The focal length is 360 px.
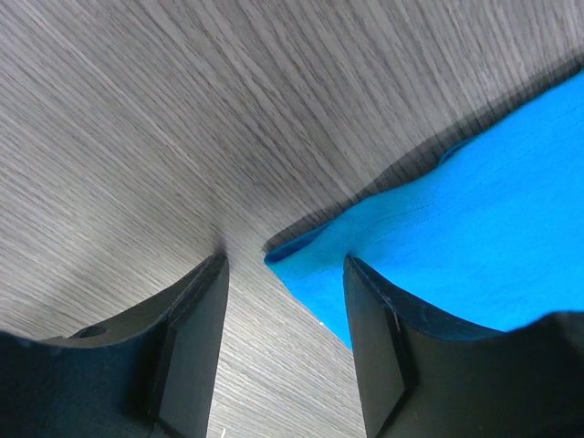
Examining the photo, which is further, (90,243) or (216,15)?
(90,243)

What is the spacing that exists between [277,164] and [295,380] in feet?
0.45

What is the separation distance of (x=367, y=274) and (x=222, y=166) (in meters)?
0.06

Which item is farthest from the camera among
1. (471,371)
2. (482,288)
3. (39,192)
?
(482,288)

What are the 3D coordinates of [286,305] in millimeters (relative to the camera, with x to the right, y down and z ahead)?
(-3, 40, 170)

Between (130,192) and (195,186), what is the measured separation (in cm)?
2.4

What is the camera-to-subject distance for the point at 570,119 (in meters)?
0.13

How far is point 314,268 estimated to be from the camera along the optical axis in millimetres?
155

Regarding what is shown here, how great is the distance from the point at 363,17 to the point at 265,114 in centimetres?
4.1

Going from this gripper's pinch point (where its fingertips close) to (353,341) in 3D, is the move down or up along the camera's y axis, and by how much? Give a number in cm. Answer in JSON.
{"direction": "down", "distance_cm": 2.4}

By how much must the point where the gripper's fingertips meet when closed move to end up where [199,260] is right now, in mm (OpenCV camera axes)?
(-36, -2, 1)

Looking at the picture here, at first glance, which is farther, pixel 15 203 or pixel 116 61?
pixel 15 203

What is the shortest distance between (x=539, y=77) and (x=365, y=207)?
0.239 ft

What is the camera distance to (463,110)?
123 mm

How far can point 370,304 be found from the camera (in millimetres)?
100

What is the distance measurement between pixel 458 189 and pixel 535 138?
0.03 metres

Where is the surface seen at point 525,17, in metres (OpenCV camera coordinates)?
(0.071, -0.062, 0.108)

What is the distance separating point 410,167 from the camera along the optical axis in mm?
134

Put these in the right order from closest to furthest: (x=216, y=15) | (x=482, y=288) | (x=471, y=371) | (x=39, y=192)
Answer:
(x=471, y=371), (x=216, y=15), (x=39, y=192), (x=482, y=288)

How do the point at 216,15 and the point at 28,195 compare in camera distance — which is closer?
the point at 216,15

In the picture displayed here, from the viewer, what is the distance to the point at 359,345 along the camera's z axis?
116 millimetres

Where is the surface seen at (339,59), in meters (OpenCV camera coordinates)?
(0.015, -0.050, 0.110)

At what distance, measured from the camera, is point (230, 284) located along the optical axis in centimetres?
15.9

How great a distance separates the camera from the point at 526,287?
0.18 meters

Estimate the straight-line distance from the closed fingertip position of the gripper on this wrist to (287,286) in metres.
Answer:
0.01

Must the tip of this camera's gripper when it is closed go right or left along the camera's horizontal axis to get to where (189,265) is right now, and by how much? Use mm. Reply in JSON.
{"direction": "left", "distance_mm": 40}

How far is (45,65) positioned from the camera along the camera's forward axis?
0.340ft
